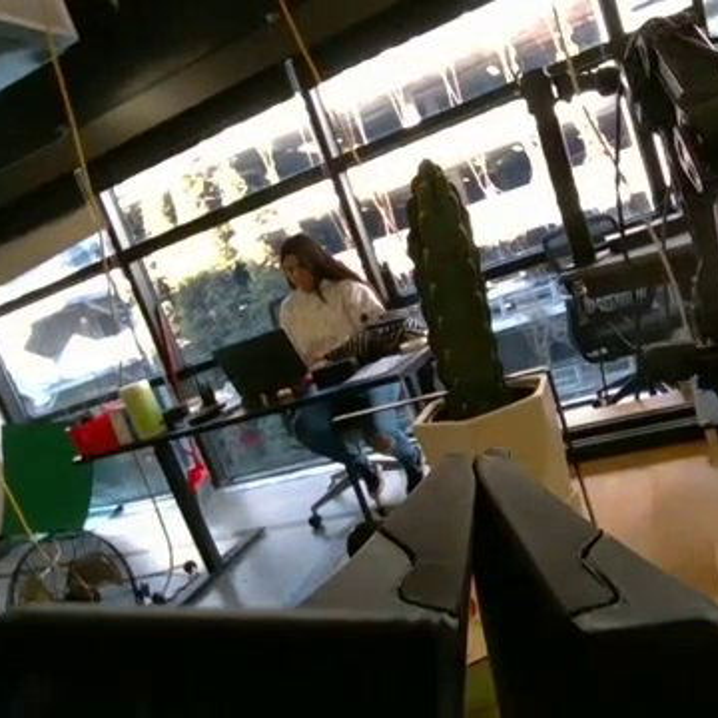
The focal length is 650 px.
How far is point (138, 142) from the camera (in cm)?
358.9
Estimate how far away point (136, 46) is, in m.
3.30
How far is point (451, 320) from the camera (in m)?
0.59
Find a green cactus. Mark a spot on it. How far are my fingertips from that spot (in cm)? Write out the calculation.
Where the fingertips would meet: pixel (472, 478), depth ≈ 11.0 cm
Green cactus: pixel (449, 282), depth ≈ 59.2 cm
Forward = object depth - fingertip depth = 59.2 - 11.0 = 48.2 cm
Right of the fingertips ≈ 2.4 cm
Down from the fingertips ≈ -9.5 cm
Straight-line distance = sqrt(forward^2 + right^2 + down^2) = sqrt(48.2^2 + 2.4^2 + (-9.5)^2) = 49.2 cm
